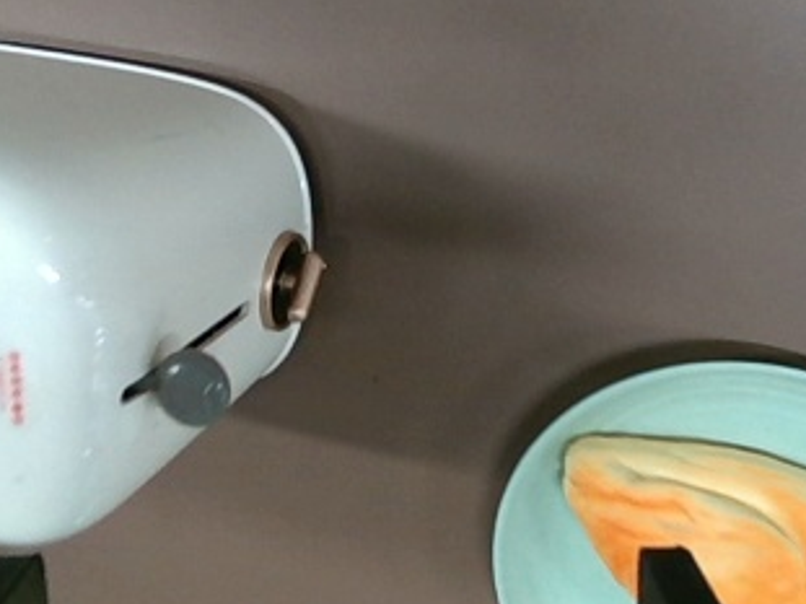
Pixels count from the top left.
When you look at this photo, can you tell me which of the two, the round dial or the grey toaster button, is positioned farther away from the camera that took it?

The round dial is more distant.

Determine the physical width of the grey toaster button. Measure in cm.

I'd say 2.2 cm.

